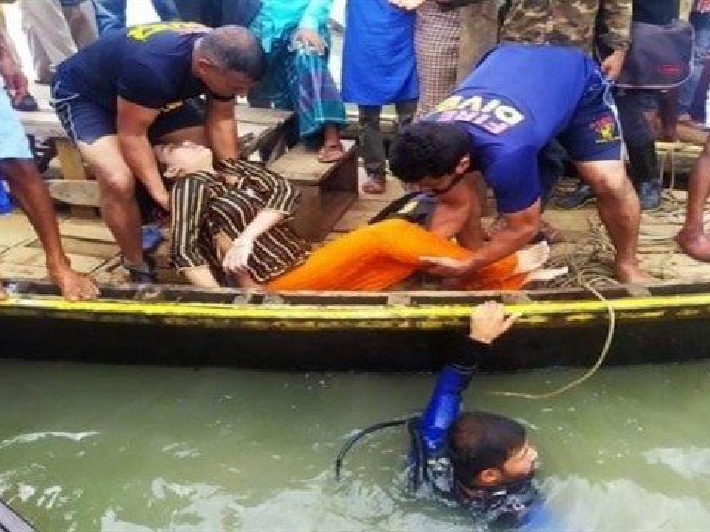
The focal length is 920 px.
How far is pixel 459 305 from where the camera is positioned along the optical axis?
3.69 m

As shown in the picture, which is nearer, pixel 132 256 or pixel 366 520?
pixel 366 520

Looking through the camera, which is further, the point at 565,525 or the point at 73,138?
the point at 73,138

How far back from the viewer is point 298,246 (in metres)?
4.22

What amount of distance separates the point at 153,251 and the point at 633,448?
2.38 meters

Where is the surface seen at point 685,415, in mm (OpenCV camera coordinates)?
(1424, 647, 3897)

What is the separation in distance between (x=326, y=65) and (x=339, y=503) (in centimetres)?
258

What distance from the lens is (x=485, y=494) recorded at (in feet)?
10.7

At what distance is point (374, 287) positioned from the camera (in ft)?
13.5

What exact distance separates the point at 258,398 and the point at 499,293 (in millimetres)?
1185

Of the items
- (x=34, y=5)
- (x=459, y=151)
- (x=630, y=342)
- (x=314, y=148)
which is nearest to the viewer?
(x=459, y=151)

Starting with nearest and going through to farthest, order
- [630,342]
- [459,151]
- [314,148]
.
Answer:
[459,151] → [630,342] → [314,148]

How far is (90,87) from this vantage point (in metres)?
4.12

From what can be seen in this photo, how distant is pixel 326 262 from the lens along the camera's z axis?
4.09 m

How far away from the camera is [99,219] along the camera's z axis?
5061 mm

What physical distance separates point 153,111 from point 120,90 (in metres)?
0.16

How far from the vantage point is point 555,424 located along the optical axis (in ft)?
12.8

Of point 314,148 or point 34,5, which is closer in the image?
point 314,148

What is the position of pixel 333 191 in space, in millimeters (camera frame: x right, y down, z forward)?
(-119, -417, 5113)

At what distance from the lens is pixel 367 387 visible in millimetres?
4110

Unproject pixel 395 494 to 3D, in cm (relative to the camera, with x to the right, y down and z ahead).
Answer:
(16, 91, 363)

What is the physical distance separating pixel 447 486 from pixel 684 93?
3.66 m

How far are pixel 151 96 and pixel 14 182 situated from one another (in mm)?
687
